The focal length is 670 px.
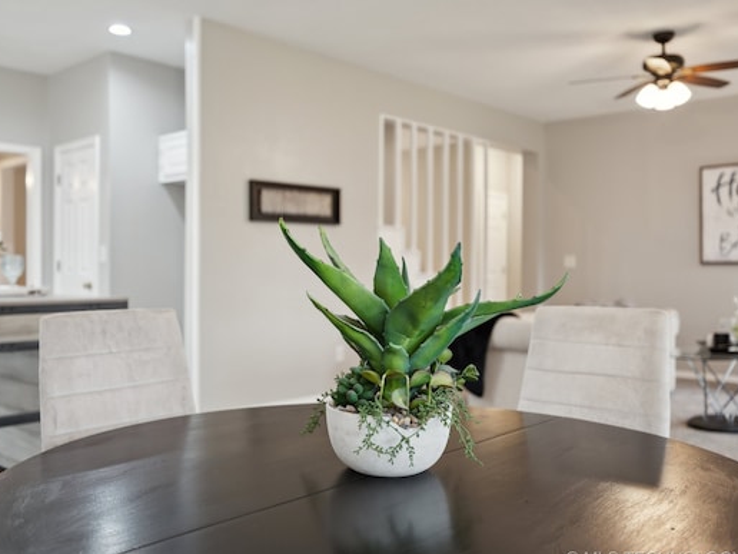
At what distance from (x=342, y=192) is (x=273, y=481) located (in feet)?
13.9

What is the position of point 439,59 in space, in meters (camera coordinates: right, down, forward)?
(0.54, -1.67, 5.13)

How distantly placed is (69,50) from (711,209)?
226 inches

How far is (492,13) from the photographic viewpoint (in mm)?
4164

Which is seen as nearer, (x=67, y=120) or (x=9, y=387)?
(x=9, y=387)

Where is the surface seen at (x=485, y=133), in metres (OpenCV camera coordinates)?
(1.15, -1.42, 6.62)

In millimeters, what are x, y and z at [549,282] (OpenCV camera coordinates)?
(2040, 64, 7556)

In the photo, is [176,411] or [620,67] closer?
[176,411]

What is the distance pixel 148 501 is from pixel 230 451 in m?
0.28

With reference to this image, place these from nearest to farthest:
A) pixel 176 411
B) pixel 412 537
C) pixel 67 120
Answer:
pixel 412 537 → pixel 176 411 → pixel 67 120

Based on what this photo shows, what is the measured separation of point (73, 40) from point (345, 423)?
4589 millimetres

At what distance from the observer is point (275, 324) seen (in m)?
4.78

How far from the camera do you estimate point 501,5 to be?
4.02 m

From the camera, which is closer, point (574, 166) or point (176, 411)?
point (176, 411)

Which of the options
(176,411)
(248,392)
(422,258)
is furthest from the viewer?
(422,258)

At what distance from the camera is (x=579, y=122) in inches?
284

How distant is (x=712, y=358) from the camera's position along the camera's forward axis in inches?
167

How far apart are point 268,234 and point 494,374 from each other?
189 centimetres

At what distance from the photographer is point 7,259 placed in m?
3.46

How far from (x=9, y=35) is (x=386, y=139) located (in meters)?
3.44

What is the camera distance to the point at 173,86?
212 inches

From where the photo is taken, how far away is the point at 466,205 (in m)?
6.82

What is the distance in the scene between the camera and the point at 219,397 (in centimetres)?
443
